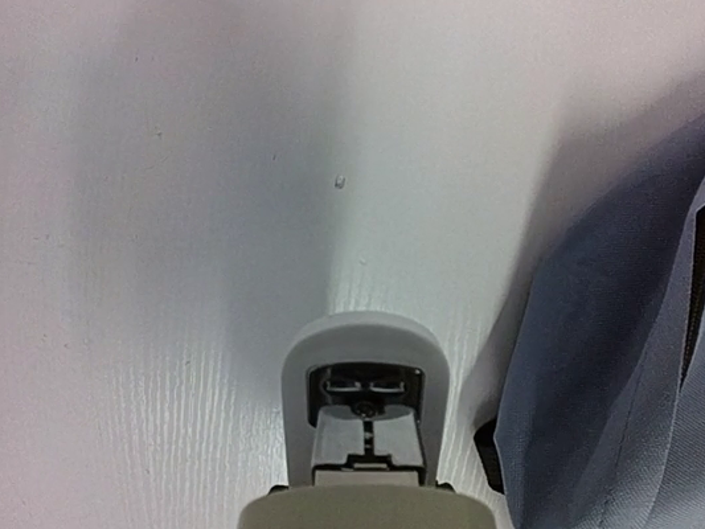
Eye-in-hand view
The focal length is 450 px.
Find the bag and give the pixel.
(642, 361)

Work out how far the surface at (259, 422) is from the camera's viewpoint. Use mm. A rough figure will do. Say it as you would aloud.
one hundred seventy-three millimetres

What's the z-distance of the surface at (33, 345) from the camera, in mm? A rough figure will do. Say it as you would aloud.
one hundred fifty-two millimetres

